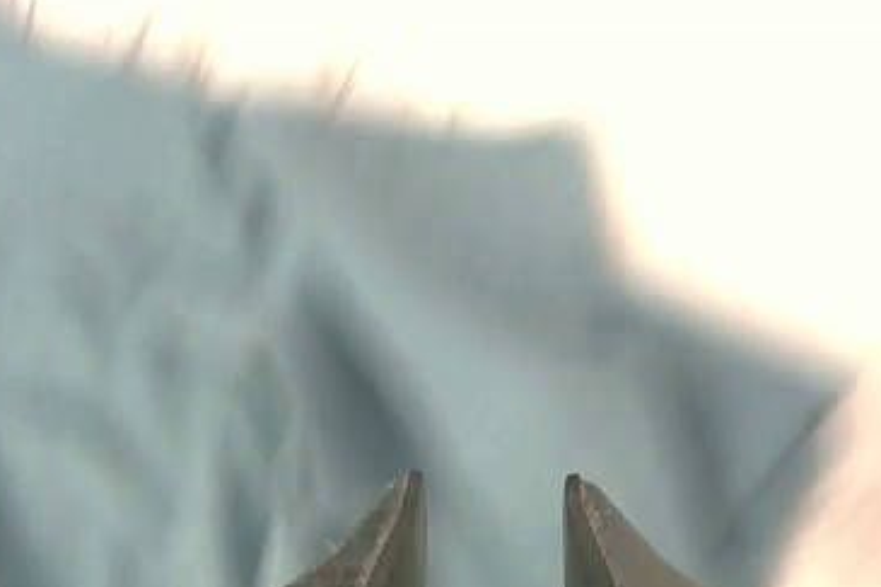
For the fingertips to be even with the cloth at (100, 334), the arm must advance 13.5 centimeters.
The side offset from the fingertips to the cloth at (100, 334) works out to 13.3 centimeters to the left.
